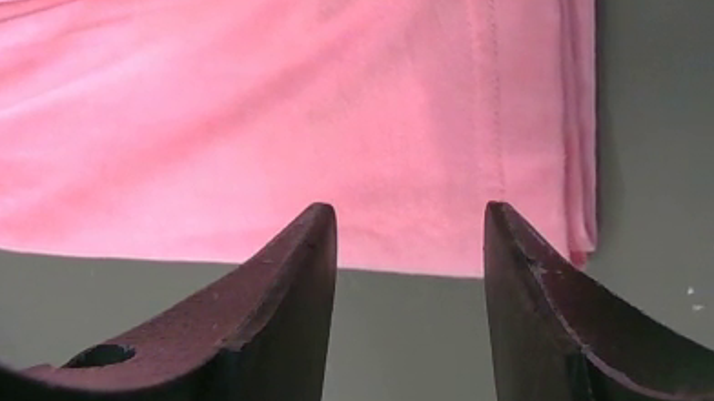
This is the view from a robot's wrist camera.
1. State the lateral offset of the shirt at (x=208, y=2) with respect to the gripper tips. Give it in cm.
left: 5.8 cm
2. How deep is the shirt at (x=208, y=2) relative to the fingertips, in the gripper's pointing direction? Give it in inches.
3.0 in
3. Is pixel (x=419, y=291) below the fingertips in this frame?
yes
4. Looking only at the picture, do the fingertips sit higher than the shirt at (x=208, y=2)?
no
